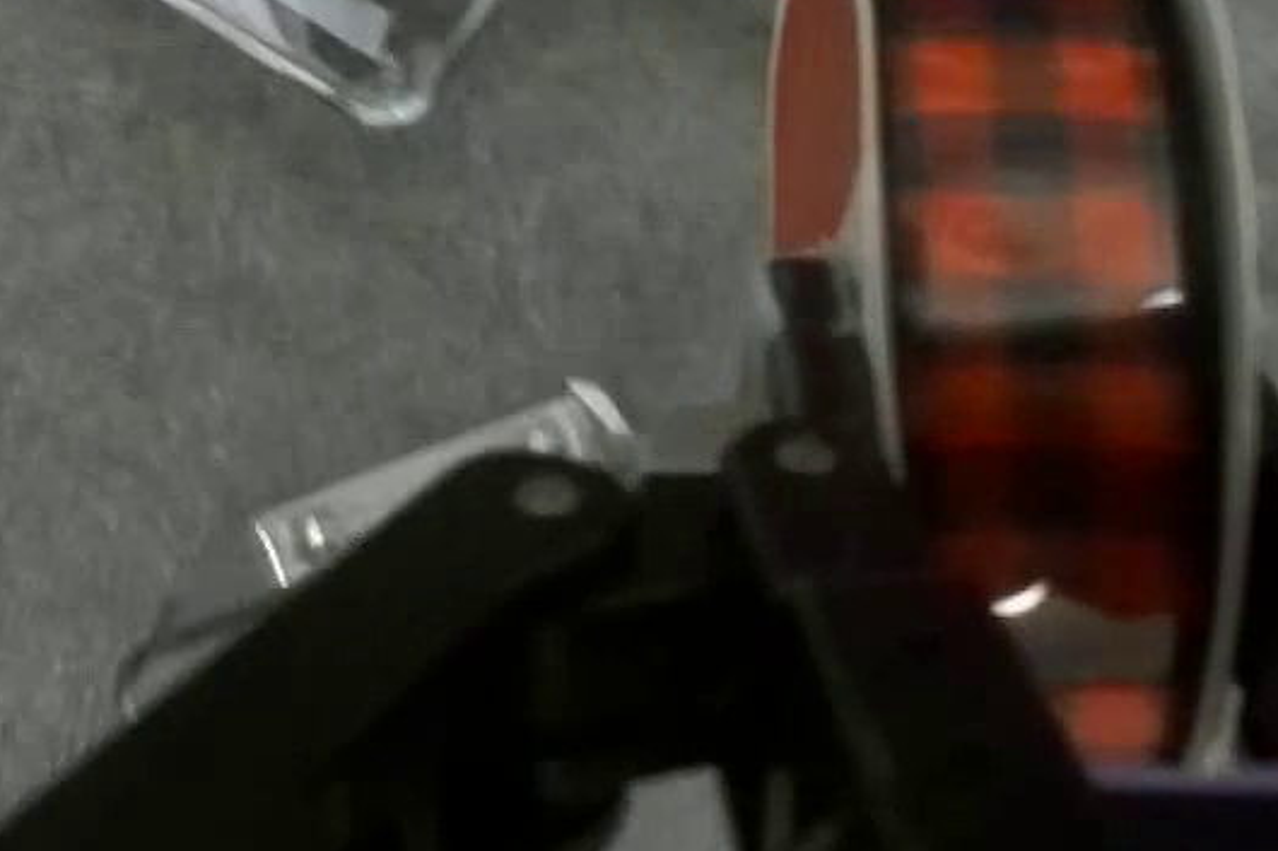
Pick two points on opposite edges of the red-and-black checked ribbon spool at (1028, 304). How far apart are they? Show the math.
True size ≈ 3.2 cm
Edges: (852, 304), (1252, 304)
Size in pixels = 1252 − 852 = 400 px
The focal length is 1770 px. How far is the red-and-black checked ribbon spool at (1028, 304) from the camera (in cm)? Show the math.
Distance from the camera = focal length × true size ÷ size in pixels = 1770 × 3.2 ÷ 400 = 14.2 cm
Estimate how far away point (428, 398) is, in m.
0.36
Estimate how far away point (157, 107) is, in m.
0.34
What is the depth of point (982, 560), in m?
0.14
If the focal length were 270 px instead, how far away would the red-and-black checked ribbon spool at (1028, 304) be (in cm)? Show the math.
Distance from the camera = focal length × true size ÷ size in pixels = 270 × 3.2 ÷ 400 = 2.2 cm
